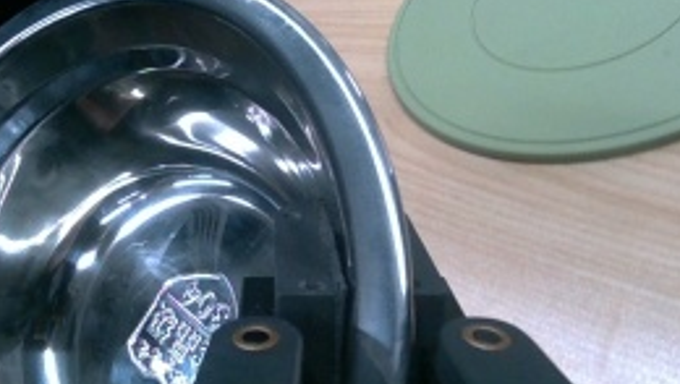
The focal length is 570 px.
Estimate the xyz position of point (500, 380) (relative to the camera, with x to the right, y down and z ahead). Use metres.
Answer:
(0.018, 0.021, 0.064)

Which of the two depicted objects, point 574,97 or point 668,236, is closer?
point 668,236

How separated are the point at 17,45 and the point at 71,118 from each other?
25mm

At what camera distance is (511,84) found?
229 mm

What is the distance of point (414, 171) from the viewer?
0.230 metres

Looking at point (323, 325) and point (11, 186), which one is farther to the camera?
point (11, 186)

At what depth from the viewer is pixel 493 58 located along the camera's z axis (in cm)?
24.2

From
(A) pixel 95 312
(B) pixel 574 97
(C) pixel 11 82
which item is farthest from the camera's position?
(B) pixel 574 97

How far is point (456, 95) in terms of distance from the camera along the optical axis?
0.781 feet

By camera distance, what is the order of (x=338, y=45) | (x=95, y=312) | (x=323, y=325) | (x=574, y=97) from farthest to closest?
1. (x=338, y=45)
2. (x=574, y=97)
3. (x=95, y=312)
4. (x=323, y=325)

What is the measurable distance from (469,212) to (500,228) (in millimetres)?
13

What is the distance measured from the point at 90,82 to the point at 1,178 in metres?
0.040

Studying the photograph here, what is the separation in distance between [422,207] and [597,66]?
0.081 meters

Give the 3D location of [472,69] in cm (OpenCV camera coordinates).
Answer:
(5.4, -5.1, 24.3)

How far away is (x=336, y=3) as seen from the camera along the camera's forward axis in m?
0.321

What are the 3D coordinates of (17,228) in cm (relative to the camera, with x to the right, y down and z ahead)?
(-8.9, 1.0, 14.9)

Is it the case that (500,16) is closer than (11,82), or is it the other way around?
(11,82)

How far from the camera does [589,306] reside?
173 millimetres

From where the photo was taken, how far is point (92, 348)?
0.146 m

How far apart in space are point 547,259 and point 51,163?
0.152m

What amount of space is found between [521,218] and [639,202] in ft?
0.114

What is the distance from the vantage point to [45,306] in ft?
0.489

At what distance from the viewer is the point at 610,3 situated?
233 mm
